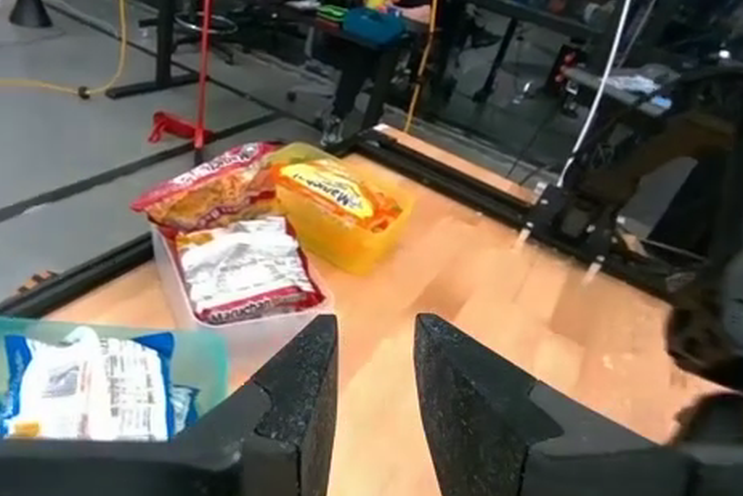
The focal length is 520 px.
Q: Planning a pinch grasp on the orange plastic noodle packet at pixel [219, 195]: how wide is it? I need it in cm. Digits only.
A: 5.7
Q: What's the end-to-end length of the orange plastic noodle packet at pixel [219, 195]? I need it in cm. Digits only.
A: 12.3
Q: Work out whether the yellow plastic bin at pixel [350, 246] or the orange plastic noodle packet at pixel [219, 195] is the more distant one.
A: yellow plastic bin
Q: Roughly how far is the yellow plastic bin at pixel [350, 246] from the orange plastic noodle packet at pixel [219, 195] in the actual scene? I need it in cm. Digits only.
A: 17.6
